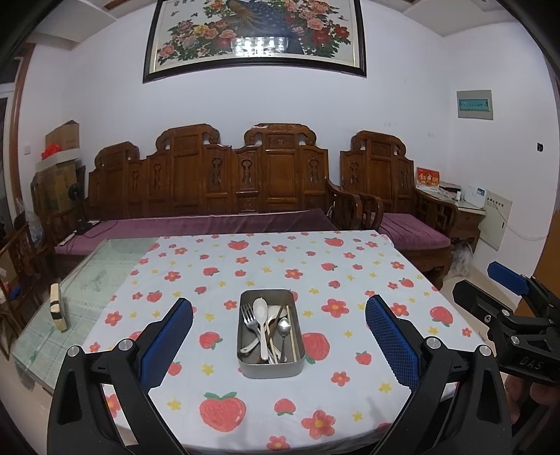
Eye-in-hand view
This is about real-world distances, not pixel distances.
Prompt: What's the distance between the spot at <132, 248> and the spot at <417, 175>? No need to be exact. Tell me briefly.
Response: Around 2.1 metres, point to point.

Prompt: What's the range from the camera to the spot at <234, 136>? No need to be exact. Tell me briefly.
Response: Estimated at 1.4 metres.

Prompt: distance between the spot at <247, 257> and the spot at <234, 136>? No need to be exact. Tell me briefly.
Response: Approximately 1.1 metres.

Prompt: Camera-to-spot at <247, 257> range? No need to be exact. Tell me briefly.
Response: 0.7 metres, roughly.

Prompt: The spot at <377, 287> closer than the spot at <183, 196>? (yes/no)
Response: yes

Prompt: Which one is closer up, the spot at <132, 248> or the spot at <417, 175>? Tell me briefly.
Response: The spot at <132, 248>, it seems.

